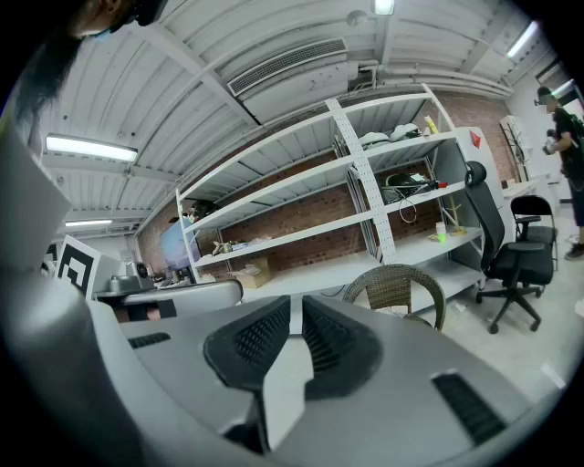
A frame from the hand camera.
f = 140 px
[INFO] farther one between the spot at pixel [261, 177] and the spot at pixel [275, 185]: spot at pixel [261, 177]
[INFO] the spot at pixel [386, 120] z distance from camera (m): 1.0
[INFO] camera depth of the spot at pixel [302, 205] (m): 1.7
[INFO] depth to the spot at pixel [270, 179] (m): 1.7
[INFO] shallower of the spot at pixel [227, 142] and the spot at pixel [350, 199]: spot at pixel [350, 199]
